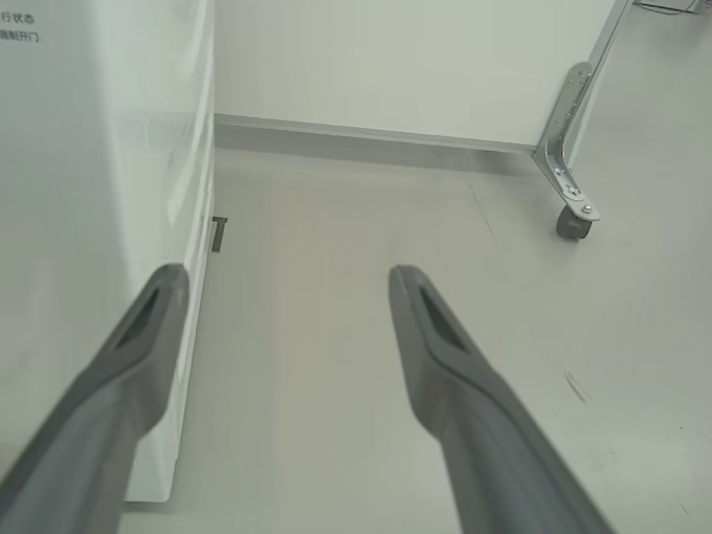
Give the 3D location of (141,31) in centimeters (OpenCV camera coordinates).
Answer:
(-10.6, -11.8, 24.2)

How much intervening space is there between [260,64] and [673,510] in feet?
2.711

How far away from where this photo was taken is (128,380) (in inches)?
2.88

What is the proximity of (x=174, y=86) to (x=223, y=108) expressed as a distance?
57.6cm

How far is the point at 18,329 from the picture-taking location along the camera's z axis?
0.900 feet

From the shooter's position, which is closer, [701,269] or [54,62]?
[54,62]

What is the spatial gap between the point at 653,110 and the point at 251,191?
122.6 cm

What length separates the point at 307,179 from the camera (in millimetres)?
983

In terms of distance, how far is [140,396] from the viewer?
76 millimetres

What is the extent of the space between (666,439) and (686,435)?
0.102 ft

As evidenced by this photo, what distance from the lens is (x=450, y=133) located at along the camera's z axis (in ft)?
3.249

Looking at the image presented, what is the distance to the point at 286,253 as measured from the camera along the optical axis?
80.1 cm

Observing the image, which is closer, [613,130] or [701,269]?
[701,269]

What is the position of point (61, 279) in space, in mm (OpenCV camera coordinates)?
(-158, 6, 254)

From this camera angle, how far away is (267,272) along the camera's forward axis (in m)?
0.758

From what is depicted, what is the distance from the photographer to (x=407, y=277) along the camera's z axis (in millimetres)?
114

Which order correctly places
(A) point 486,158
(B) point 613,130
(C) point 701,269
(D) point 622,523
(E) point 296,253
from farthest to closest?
(B) point 613,130, (A) point 486,158, (C) point 701,269, (E) point 296,253, (D) point 622,523

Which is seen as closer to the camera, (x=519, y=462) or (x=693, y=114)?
(x=519, y=462)

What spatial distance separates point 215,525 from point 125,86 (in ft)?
1.372

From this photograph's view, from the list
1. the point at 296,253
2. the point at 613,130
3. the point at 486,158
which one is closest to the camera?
the point at 296,253

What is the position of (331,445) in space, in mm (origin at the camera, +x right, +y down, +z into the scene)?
(-28, 196, 563)

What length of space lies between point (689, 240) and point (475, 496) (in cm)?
112.4

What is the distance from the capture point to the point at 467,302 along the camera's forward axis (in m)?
0.788
